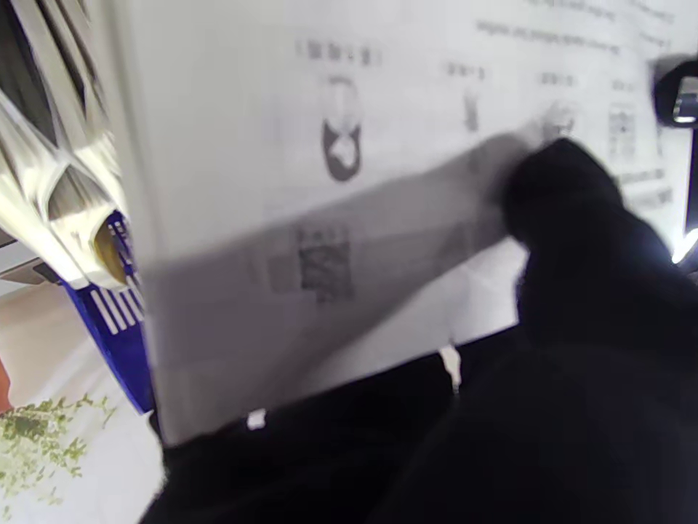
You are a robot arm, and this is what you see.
**how far away is the spot at pixel (416, 231) from the spot at pixel (329, 247)
Answer in inches. Answer in JSON.**
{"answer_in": 0.8}

**Checking: how far is the spot at pixel (548, 284) from the spot at pixel (321, 109)? Answer in inches. Answer in JSON.**
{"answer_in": 2.1}

**Let me know the depth of the spot at pixel (211, 288). Answer in inches. Answer in JSON.**
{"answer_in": 2.6}

**Looking at this photo, what's the depth of the spot at pixel (394, 116)? Answer in inches. Answer in JSON.**
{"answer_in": 3.1}

**Find the depth of the spot at pixel (329, 247). Answer in inches. Answer in JSON.**
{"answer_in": 2.9}

**How far is the spot at pixel (211, 288) to the spot at pixel (323, 49)? Answer in inches. Answer in JSON.**
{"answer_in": 1.9}

